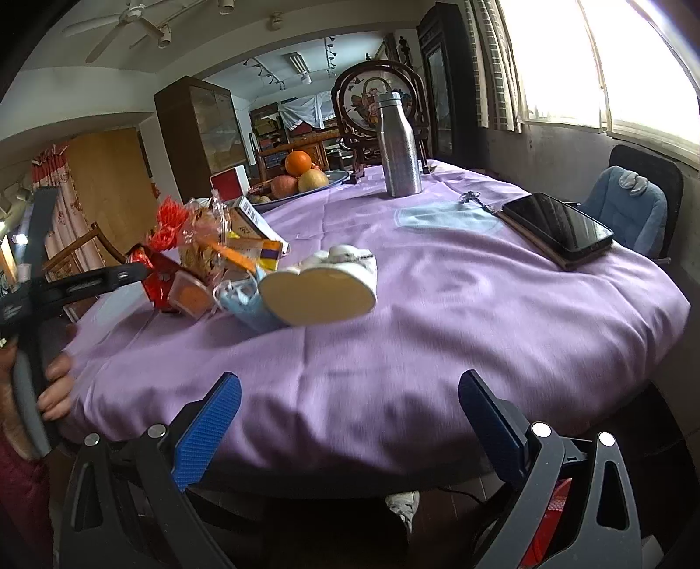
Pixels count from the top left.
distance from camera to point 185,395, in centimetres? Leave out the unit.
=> 14.4
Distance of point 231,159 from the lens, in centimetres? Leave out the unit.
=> 265.6
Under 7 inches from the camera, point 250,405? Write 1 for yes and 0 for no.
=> 1
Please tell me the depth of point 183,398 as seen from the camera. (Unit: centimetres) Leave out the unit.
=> 14.3
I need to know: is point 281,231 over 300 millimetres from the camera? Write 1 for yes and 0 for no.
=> 1
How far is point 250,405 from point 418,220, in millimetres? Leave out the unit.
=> 315
